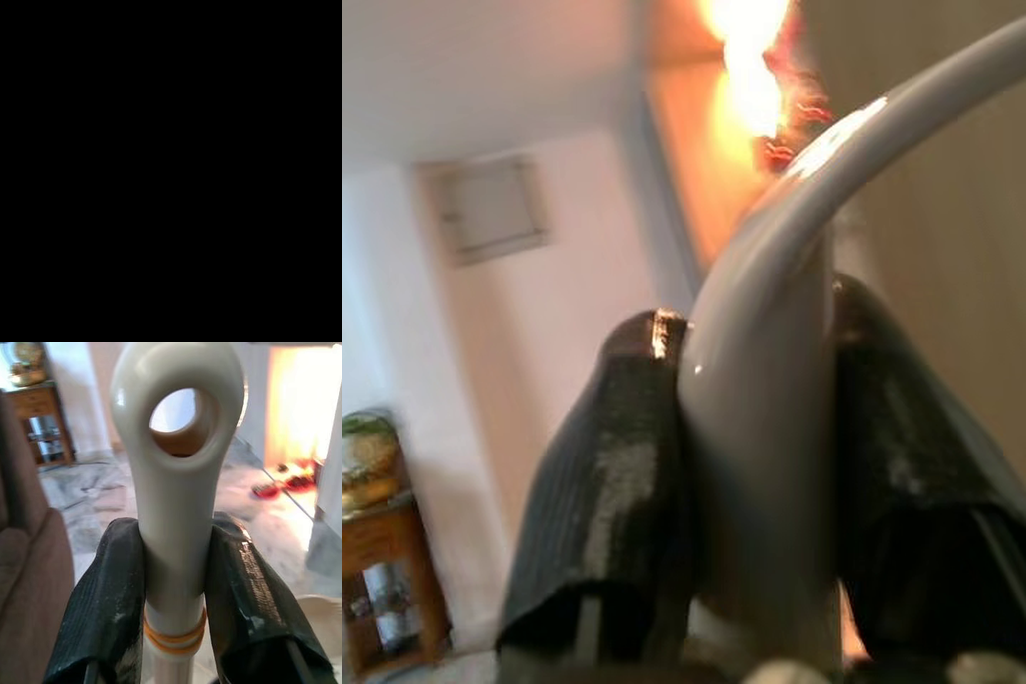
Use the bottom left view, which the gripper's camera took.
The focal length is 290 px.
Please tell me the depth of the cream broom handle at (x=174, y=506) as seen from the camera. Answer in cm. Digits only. 7.0
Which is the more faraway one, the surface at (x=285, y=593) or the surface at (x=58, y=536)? surface at (x=58, y=536)
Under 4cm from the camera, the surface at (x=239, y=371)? No.
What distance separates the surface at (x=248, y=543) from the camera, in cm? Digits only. 7.7
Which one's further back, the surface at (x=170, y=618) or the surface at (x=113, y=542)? surface at (x=170, y=618)
